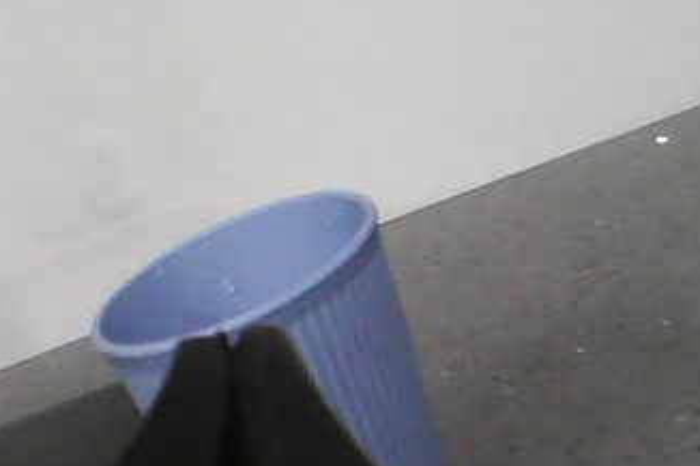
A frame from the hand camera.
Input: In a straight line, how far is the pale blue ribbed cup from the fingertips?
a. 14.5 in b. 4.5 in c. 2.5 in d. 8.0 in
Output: d.
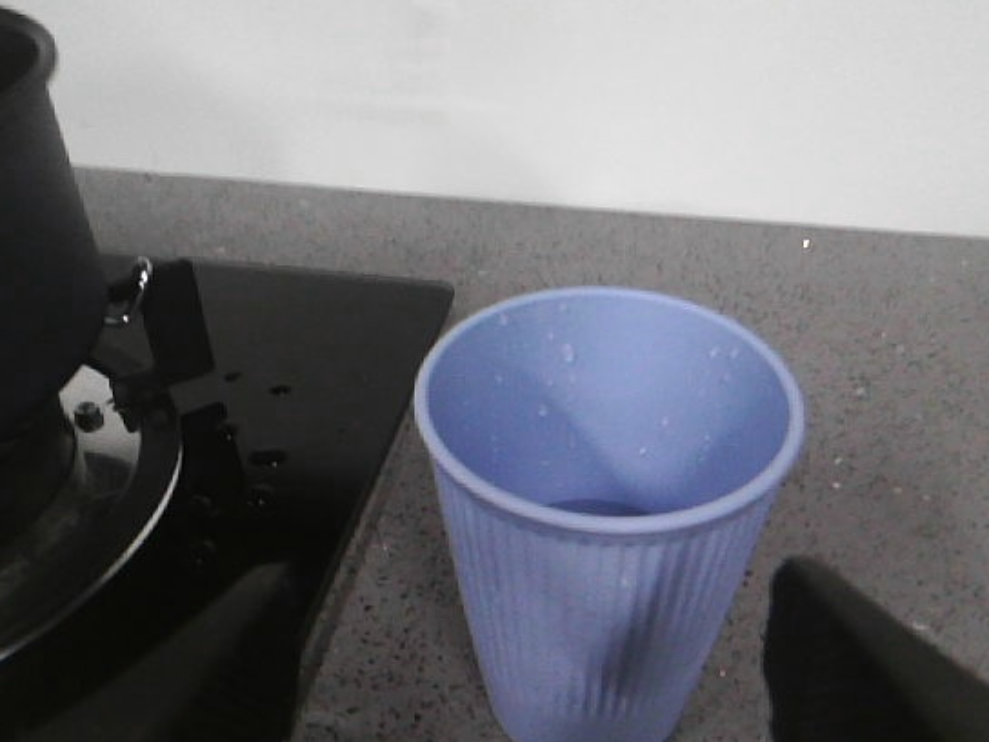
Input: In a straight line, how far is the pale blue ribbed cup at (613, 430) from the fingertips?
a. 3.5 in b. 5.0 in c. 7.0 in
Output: b.
